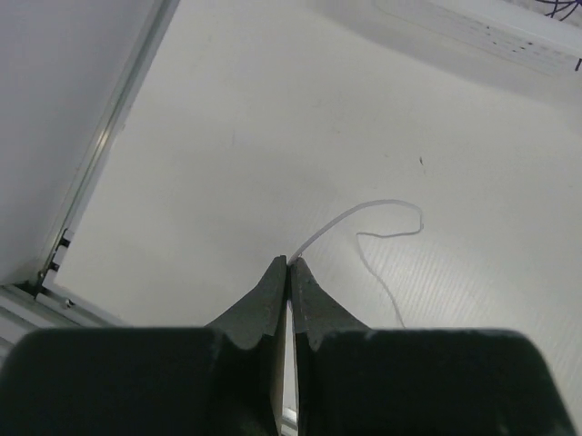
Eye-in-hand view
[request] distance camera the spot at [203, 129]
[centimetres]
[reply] Approximately 35.9 centimetres.
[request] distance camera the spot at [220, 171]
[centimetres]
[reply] Approximately 35.5 centimetres.
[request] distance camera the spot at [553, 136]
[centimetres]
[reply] Approximately 32.1 centimetres.
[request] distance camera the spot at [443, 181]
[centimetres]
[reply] Approximately 33.1 centimetres.
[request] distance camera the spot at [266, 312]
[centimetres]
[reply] Approximately 8.7 centimetres.
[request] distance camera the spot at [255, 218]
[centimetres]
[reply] Approximately 34.9 centimetres.
